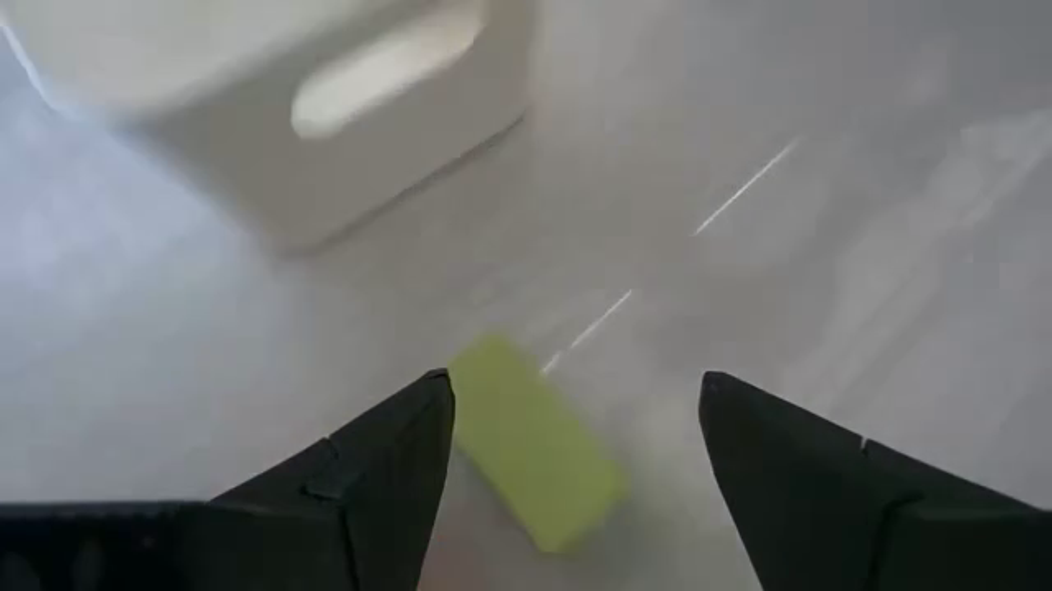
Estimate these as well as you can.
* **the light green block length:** 6.1 centimetres
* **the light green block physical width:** 3.1 centimetres
